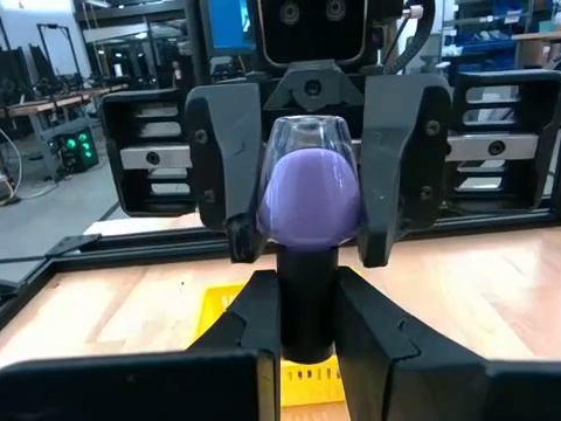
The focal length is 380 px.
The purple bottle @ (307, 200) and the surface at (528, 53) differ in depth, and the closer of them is the purple bottle @ (307, 200).
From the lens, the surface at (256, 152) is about 12 centimetres away.
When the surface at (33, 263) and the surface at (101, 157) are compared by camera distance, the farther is the surface at (101, 157).
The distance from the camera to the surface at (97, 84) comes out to 512 centimetres.
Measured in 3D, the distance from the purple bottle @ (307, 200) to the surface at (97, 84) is 589 centimetres.
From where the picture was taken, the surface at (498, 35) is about 489 centimetres away.
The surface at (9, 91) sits 394 centimetres from the camera.
